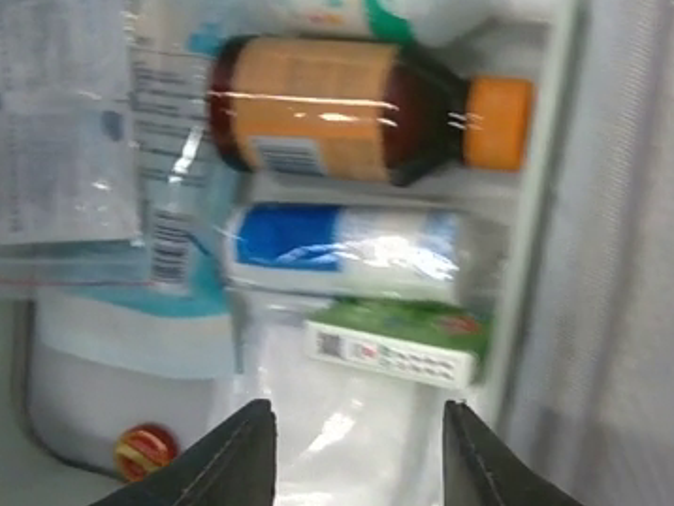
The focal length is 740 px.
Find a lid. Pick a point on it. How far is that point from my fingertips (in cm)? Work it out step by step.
Where the fingertips would meet: pixel (357, 419), depth ≈ 14.9 cm
Lid: pixel (501, 100), depth ≈ 21.8 cm
Forward = object depth − fingertip depth = 21.8 − 14.9 = 6.9 cm
Right of the fingertips ≈ 4.0 cm
Down from the fingertips ≈ -8.6 cm
Straight-line distance = √(forward² + right² + down²) = √(6.9² + 4.0² + (-8.6)²) = 11.7 cm
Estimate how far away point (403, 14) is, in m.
0.218
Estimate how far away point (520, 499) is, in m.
0.093
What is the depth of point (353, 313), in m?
0.241
